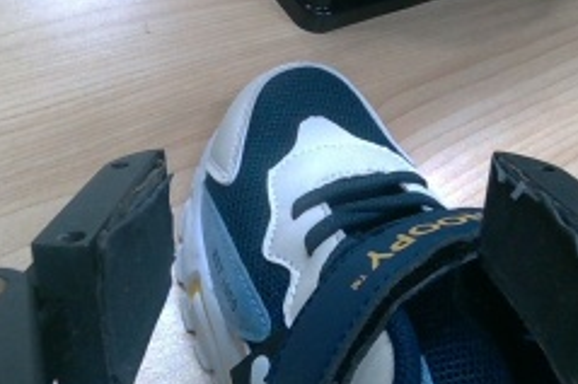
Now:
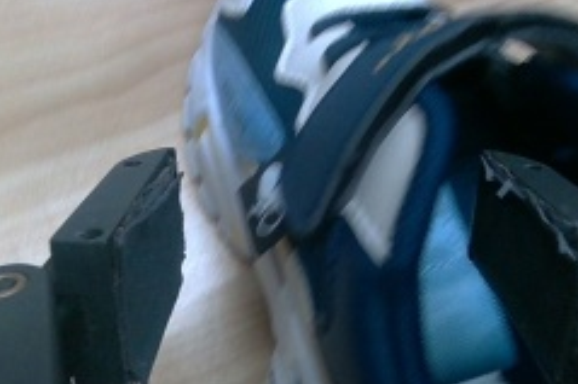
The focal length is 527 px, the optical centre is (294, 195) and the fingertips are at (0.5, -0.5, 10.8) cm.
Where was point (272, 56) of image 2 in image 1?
[258, 232]
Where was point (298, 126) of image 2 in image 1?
[284, 314]
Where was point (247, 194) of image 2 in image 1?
[240, 377]
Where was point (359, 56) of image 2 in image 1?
[337, 253]
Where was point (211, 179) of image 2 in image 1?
[205, 336]
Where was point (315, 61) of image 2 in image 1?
[299, 242]
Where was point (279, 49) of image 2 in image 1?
[265, 222]
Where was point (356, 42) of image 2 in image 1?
[334, 230]
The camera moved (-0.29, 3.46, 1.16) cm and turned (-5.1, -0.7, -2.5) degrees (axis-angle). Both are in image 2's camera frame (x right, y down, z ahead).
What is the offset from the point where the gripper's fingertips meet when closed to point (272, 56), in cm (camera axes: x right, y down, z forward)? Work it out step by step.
Same point in image 1: (258, 232)
Lens distortion: small
Without the rotation = (258, 232) rotated by (5.1, 0.7, 2.5) degrees = (264, 184)
Disparity in y = 184 − 56 = 128 px
Pixels from centre = 184 − 195 = -11 px
Depth = (focal length × move down − pixels from centre × move ahead) ÷ disparity = (527 × 3.46 − (-11) × 1.16) ÷ 128 = (1823.42 − (-12.76)) ÷ 128 = 1836.18 ÷ 128 = 14.3 cm
Right of the camera = (x − centre x) × depth ÷ focal length = (272 − 294) × 14.3 ÷ 527 = -0.6 cm
Down from the camera = (y − centre y) × depth ÷ focal length = (56 − 195) × 14.3 ÷ 527 = -3.8 cm
From the fingertips = (right, down, depth) − fingertips = (-0.6, -3.8, 14.3) − (0.5, -0.5, 10.8) = (-1.1, -3.3, 3.5) cm
Between the fingers? no
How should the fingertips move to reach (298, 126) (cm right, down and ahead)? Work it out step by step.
Same point in image 1: (284, 314)
Lens distortion: small
Without the rotation = (284, 314) rotated by (5.1, 0.7, 2.5) degrees = (286, 265)
Disparity in y = 265 − 126 = 139 px
Pixels from centre = 265 − 195 = 70 px
Depth = (focal length × move down − pixels from centre × move ahead) ÷ disparity = (527 × 3.46 − 70 × 1.16) ÷ 139 = (1823.42 − 81.2) ÷ 139 = 1742.22 ÷ 139 = 12.5 cm
Right of the camera = (x − centre x) × depth ÷ focal length = (298 − 294) × 12.5 ÷ 527 = 0.1 cm
Down from the camera = (y − centre y) × depth ÷ focal length = (126 − 195) × 12.5 ÷ 527 = -1.6 cm
From the fingertips = (right, down, depth) − fingertips = (0.1, -1.6, 12.5) − (0.5, -0.5, 10.8) = (-0.4, -1.1, 1.7) cm
Between the fingers? no
